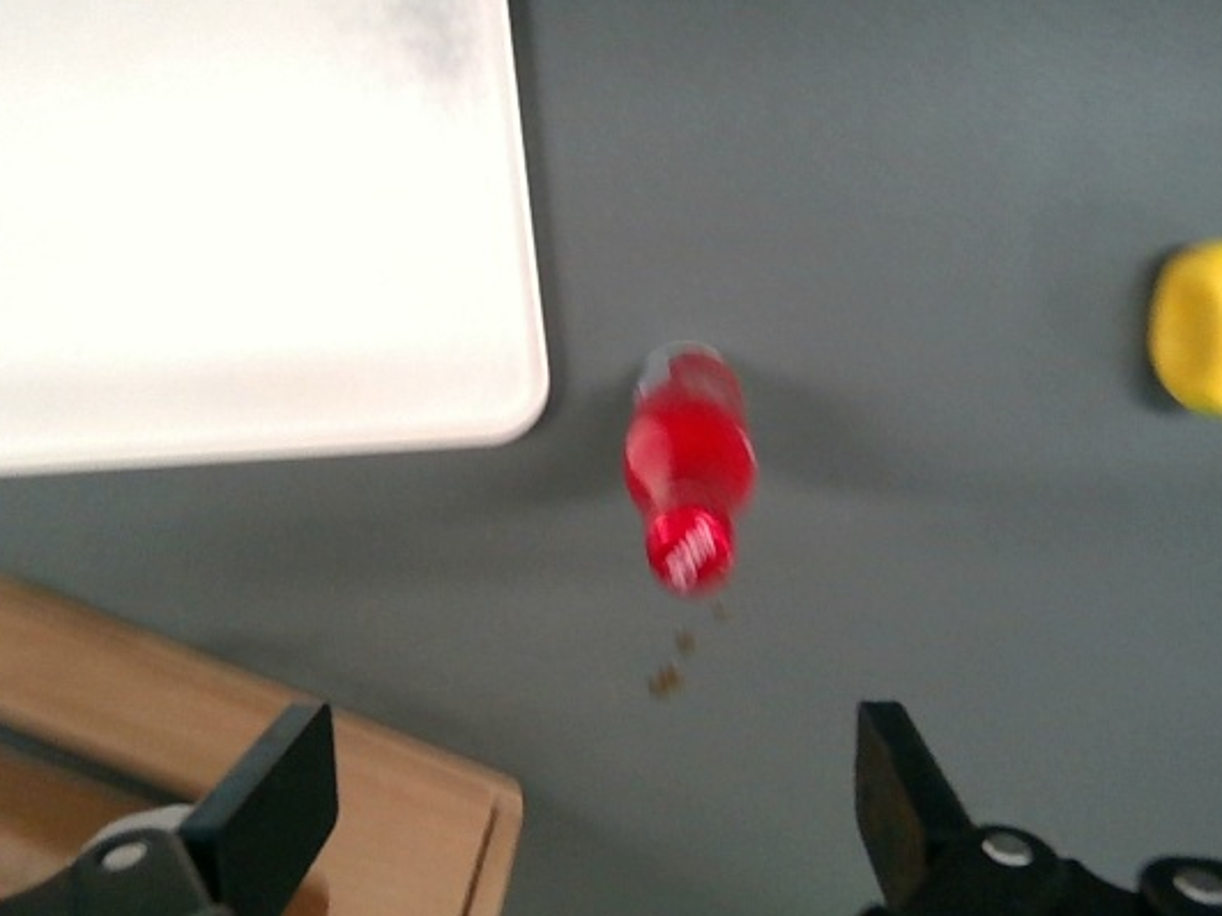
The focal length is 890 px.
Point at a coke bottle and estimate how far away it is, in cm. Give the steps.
Position in the image: (689, 463)
Edges: (625, 485), (754, 457)
Size in pixels = sqrt((754 - 625)**2 + (485 - 457)**2) = 132 px
Physical size ~ 5.0 cm
Distance from the camera = focal length * physical size / size in pixels = 890 * 5.0 / 132 = 33.7 cm
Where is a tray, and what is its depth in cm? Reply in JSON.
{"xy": [194, 162], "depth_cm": 41.7}
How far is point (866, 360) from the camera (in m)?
0.440
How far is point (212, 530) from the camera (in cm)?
47.5
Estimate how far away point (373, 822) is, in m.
0.448
